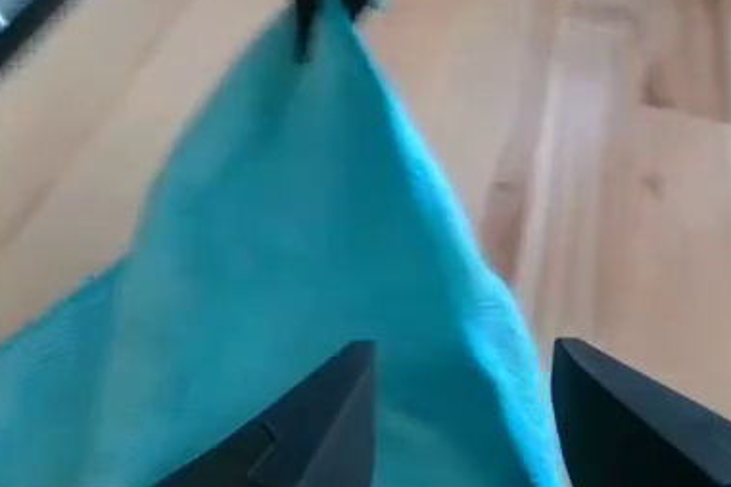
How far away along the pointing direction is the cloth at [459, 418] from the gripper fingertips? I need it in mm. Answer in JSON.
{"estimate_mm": 56}
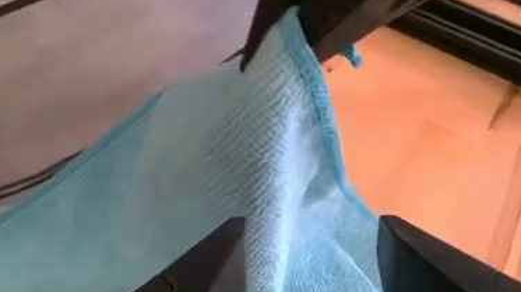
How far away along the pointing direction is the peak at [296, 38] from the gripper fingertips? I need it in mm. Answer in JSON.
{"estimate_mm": 49}
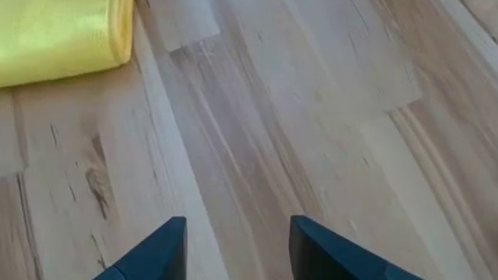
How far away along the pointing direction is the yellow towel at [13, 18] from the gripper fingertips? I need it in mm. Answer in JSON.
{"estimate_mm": 153}
